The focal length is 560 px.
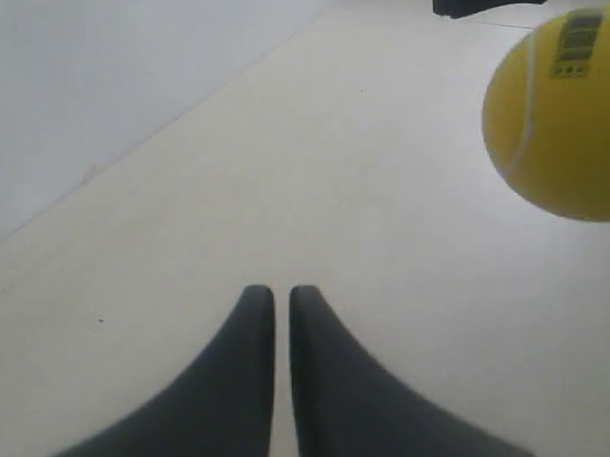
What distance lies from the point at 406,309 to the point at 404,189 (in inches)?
5.61

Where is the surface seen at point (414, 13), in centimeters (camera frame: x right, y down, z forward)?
(17.1, -33.8, 87.3)

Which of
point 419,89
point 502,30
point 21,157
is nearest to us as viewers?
point 21,157

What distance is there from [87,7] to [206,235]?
21.9 centimetres

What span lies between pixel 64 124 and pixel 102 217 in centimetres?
8.9

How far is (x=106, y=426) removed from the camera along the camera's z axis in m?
0.33

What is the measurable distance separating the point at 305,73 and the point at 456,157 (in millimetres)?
255

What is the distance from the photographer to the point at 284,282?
0.42 meters

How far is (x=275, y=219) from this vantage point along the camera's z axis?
18.70 inches

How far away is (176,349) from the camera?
37.3 centimetres

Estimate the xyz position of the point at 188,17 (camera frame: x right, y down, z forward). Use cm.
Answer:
(-12.3, -22.3, 58.0)

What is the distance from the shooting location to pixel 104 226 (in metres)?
0.48

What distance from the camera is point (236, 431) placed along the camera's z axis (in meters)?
0.06

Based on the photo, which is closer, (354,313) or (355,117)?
(354,313)

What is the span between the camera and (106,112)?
52.6 centimetres

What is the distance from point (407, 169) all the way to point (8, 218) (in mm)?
355

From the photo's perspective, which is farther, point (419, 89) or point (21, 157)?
point (419, 89)

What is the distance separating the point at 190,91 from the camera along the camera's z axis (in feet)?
2.06

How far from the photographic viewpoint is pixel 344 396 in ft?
0.23

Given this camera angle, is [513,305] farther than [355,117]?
No

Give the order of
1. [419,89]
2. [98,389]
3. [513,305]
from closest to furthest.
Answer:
[98,389] < [513,305] < [419,89]

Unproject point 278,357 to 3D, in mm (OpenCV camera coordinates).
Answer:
(-4, 22, 96)

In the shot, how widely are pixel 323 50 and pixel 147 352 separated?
0.53 m
